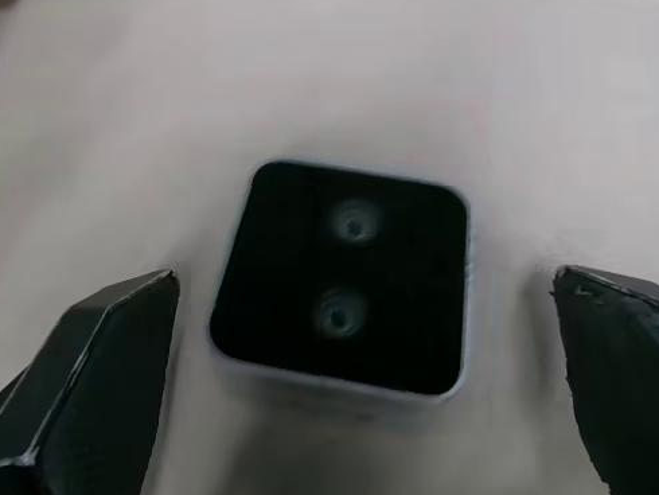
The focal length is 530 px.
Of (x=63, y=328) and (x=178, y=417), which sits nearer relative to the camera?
(x=63, y=328)

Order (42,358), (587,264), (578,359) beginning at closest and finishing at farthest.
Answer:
1. (42,358)
2. (578,359)
3. (587,264)

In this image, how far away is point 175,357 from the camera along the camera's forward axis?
9.9 centimetres

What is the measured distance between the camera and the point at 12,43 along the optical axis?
0.456 feet

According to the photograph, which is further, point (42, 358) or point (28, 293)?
point (28, 293)

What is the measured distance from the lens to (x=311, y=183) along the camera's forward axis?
107 mm

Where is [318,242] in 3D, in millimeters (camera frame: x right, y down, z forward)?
(-2, -1, 100)

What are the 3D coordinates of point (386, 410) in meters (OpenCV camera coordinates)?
(0.010, 0.029, 0.096)

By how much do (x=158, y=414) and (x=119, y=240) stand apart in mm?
40

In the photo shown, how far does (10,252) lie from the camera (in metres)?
0.108

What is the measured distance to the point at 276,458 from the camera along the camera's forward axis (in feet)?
0.303

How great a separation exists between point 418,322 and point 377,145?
51 millimetres

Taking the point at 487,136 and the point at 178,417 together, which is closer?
the point at 178,417

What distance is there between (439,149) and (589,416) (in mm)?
69

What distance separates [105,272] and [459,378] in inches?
2.80

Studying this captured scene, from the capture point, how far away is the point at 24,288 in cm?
10.4

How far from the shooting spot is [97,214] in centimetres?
11.4

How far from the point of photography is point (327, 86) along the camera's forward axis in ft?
0.451

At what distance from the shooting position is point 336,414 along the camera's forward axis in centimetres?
9.6

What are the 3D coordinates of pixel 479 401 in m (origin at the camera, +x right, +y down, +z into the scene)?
(0.027, 0.028, 0.098)

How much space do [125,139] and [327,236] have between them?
5.9 centimetres

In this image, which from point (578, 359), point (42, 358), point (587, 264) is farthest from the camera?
point (587, 264)
